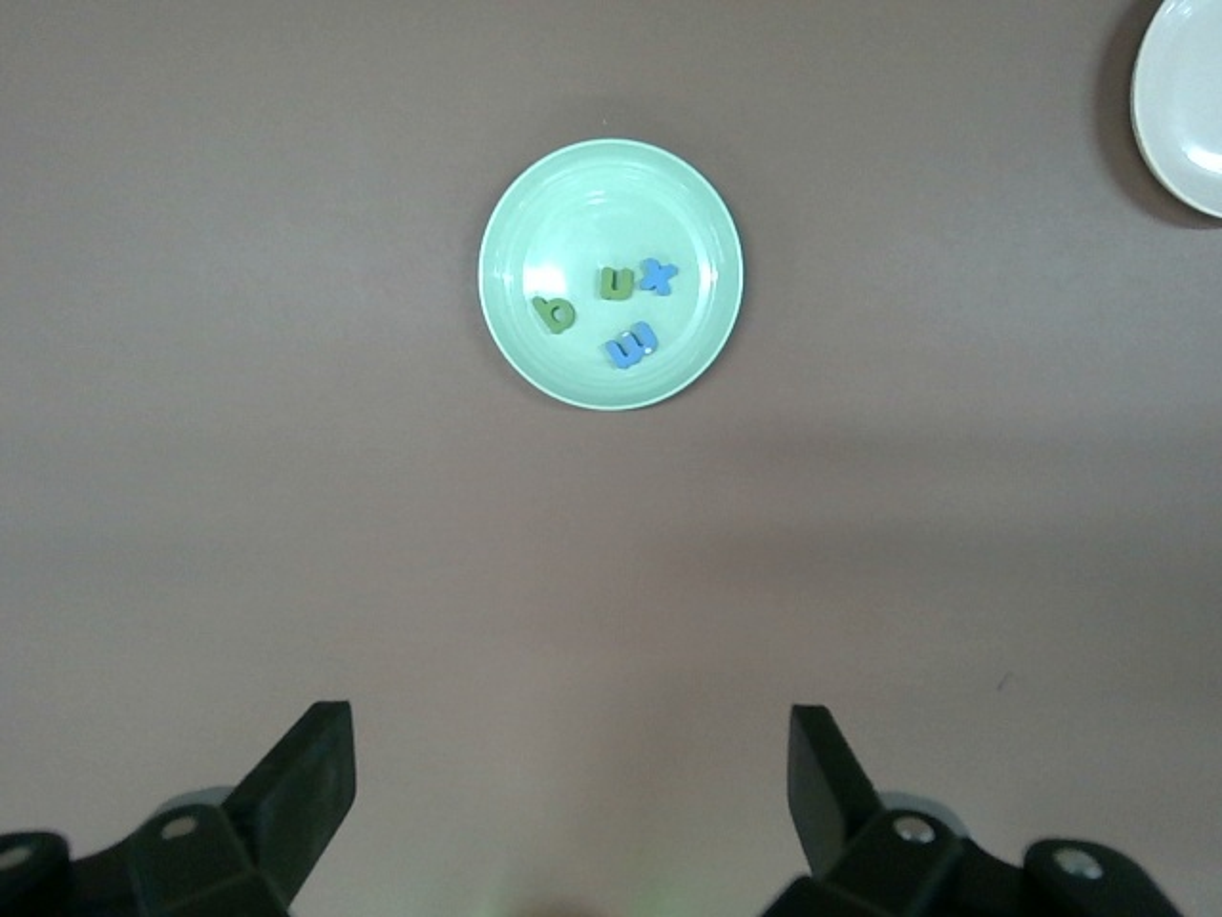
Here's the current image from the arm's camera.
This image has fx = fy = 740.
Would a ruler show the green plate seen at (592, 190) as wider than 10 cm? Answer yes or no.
Yes
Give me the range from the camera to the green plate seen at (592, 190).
0.563 m
